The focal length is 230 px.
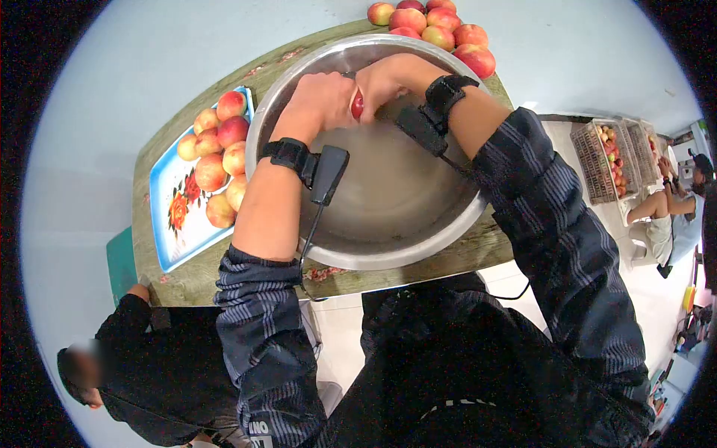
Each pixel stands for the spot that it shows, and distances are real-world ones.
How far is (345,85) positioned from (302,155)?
0.423 ft

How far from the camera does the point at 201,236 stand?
417 millimetres

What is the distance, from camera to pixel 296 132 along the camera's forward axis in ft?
0.78

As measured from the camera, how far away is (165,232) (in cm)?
44.4

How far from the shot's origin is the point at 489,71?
0.934 ft

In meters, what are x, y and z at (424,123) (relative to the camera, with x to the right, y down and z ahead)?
(0.060, -0.130, 0.235)

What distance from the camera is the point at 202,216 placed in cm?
41.4

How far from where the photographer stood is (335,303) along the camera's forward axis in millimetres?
1510

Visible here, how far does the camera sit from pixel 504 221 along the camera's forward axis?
0.21 meters

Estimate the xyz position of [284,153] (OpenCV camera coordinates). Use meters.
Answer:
(-0.095, -0.091, 0.228)

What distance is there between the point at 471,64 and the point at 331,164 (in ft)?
0.99

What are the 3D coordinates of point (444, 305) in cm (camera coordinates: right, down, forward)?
(14.2, 13.4, 41.7)

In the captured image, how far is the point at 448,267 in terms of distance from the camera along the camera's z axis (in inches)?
13.52

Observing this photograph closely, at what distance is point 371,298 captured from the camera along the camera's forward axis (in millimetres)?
503
